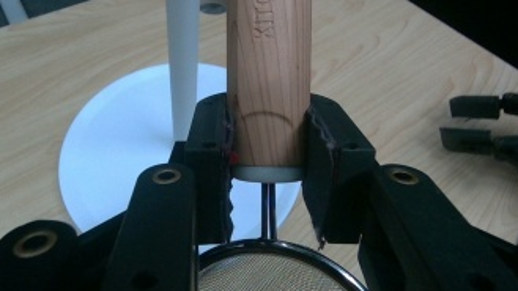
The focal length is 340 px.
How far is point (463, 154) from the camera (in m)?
0.335
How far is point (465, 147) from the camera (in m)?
0.305
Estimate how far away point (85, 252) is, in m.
0.064
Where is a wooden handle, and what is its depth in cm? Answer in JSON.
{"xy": [268, 29], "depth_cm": 9.6}
